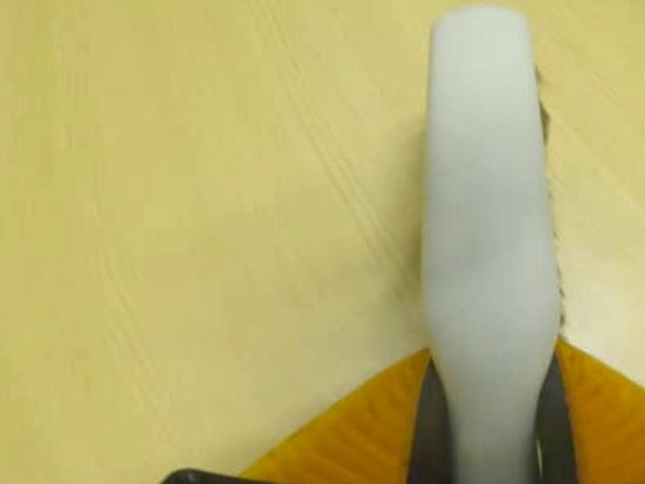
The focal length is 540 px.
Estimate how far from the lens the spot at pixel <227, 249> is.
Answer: 27.3cm.
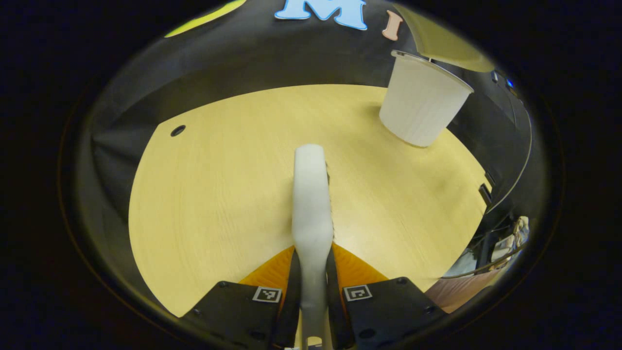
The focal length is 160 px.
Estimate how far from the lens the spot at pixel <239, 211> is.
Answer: 24.9cm.
